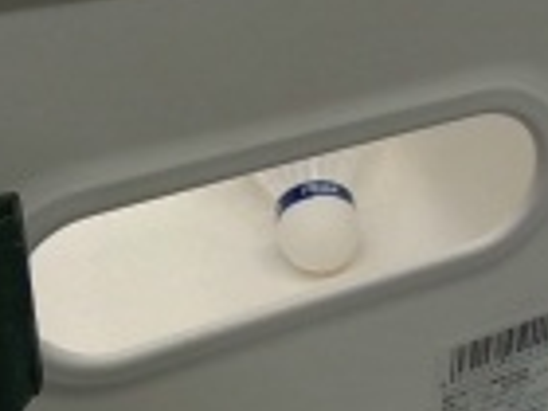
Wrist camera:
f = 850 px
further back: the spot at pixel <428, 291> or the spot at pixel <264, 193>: the spot at pixel <264, 193>
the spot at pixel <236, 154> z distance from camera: 0.13 meters
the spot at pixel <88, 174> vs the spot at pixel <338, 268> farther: the spot at pixel <338, 268>
